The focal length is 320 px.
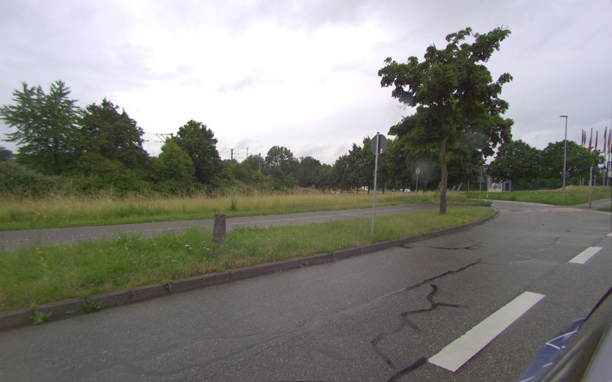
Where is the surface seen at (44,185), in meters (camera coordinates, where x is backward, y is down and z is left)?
(-26.04, -0.13, 21.21)

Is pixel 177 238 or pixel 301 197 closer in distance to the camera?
pixel 177 238

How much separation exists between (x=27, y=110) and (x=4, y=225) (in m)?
31.1

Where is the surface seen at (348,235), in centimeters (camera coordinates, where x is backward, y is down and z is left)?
(-835, 122, -124)

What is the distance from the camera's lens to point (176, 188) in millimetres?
37825

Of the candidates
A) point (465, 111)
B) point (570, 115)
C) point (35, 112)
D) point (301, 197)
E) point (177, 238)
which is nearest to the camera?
point (177, 238)

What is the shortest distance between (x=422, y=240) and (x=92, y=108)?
39.7 metres

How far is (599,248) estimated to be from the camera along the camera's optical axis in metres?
8.17

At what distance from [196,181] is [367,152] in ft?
125

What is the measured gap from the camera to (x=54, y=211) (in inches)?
404

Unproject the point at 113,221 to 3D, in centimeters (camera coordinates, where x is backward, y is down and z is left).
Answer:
(-1002, 104, 596)

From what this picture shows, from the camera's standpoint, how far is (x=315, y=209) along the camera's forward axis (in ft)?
53.4

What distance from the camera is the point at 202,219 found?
11535 mm

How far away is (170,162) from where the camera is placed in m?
37.9

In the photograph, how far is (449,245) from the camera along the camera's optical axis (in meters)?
8.70

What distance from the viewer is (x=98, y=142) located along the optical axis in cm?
3197

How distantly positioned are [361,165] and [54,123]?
51.9 m

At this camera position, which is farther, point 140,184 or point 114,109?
point 114,109

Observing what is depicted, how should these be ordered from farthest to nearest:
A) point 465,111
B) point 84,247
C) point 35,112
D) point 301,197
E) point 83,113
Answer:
1. point 83,113
2. point 35,112
3. point 301,197
4. point 465,111
5. point 84,247

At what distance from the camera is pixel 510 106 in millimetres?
14142

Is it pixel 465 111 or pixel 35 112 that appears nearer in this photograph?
pixel 465 111

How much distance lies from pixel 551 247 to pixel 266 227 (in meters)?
7.68

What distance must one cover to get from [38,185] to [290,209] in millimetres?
22863
